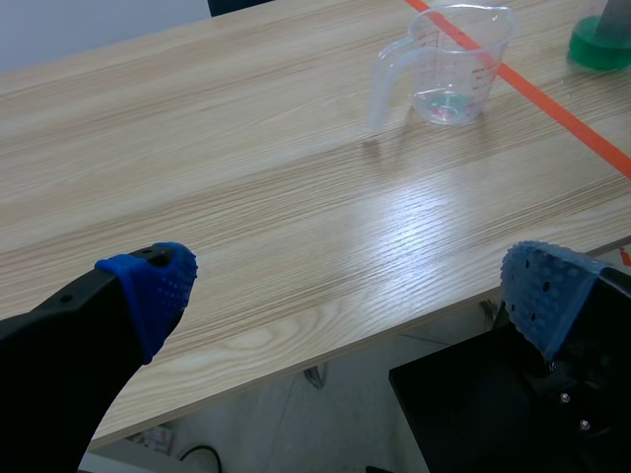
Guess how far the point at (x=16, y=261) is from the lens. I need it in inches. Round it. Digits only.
14
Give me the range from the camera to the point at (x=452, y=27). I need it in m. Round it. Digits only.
0.38
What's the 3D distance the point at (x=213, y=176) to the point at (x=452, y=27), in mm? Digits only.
283
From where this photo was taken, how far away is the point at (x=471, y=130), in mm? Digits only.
392
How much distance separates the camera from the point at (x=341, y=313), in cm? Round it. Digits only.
29
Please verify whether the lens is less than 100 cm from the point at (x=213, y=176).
Yes
